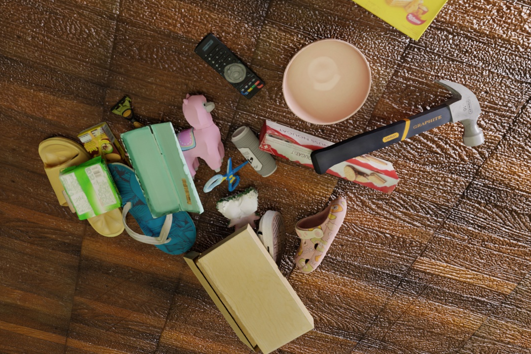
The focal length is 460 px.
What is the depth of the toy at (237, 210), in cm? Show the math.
Edges: (216, 207), (257, 207)
Physical span across the view ≈ 8.9 cm
Span in pixels = 257 - 216 = 41 px
Distance = focal length * physical span / span in pixels = 460 * 8.9 / 41 = 99.9 cm
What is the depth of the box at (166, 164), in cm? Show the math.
Edges: (145, 126), (177, 212)
Physical span across the view ≈ 17.9 cm
Span in pixels = sqrt((177 - 145)^2 + (212 - 126)^2) = 92 px
Distance = focal length * physical span / span in pixels = 460 * 17.9 / 92 = 89.5 cm
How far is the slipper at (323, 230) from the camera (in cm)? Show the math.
Edges: (342, 197), (301, 272)
Physical span across the view ≈ 18.4 cm
Span in pixels = sqrt((342 - 301)^2 + (272 - 197)^2) = 85 px
Distance = focal length * physical span / span in pixels = 460 * 18.4 / 85 = 99.6 cm
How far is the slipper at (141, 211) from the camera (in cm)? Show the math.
Edges: (107, 165), (196, 236)
Physical span across the view ≈ 24.4 cm
Span in pixels = sqrt((196 - 107)^2 + (236 - 165)^2) = 114 px
Distance = focal length * physical span / span in pixels = 460 * 24.4 / 114 = 98.5 cm
